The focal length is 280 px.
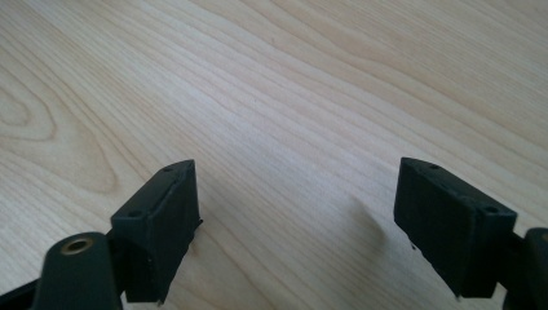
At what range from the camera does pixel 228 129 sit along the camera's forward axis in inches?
4.97

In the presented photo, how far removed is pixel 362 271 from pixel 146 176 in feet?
0.308

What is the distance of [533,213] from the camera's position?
0.124 meters

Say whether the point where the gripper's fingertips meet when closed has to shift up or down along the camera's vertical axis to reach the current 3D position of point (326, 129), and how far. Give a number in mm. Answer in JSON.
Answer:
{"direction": "up", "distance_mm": 18}

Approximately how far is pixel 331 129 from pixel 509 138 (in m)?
0.091

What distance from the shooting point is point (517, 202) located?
12.6cm

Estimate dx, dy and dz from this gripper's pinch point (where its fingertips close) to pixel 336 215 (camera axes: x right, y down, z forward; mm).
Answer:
(17, 18, 3)

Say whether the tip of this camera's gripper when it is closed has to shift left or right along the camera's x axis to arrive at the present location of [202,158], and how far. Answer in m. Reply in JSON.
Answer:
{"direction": "left", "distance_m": 0.039}

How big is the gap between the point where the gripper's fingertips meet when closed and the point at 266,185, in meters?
0.014

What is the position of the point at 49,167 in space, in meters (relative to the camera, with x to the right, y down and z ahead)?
(-0.090, 0.005, 0.112)

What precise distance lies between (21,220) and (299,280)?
106 mm

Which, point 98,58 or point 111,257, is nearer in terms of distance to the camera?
point 111,257

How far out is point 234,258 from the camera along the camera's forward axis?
105 millimetres

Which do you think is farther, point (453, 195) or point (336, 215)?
point (336, 215)

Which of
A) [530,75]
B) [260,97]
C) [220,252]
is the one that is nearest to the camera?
[220,252]

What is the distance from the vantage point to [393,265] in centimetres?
11.0

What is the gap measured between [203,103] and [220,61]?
26mm

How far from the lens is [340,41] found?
0.504ft

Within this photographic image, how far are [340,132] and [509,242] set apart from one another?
0.254ft

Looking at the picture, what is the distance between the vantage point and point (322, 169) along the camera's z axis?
123mm

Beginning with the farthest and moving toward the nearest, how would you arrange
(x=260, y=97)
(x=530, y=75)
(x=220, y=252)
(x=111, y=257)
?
(x=530, y=75) > (x=260, y=97) > (x=220, y=252) > (x=111, y=257)

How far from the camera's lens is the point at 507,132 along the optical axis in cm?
14.0

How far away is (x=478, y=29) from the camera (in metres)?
0.168

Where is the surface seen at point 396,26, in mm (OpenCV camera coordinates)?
(71, -75, 162)

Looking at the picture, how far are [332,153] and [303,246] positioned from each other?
0.043m

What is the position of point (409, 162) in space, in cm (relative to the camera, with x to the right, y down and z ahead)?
(4.3, 0.2, 8.8)
